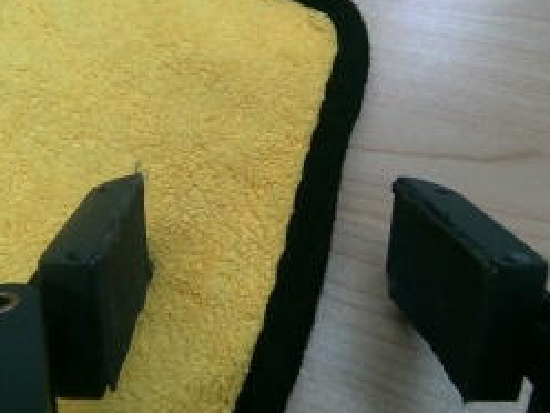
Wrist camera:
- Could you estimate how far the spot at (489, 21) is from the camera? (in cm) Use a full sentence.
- Seen from the camera, the spot at (489, 21) lies at a depth of 15.6 cm.
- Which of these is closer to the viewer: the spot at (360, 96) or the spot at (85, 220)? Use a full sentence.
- Out of the spot at (360, 96) and the spot at (85, 220), closest to the camera is the spot at (85, 220).
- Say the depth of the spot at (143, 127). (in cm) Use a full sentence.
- The range from the camera to the spot at (143, 127) is 12.8 cm.
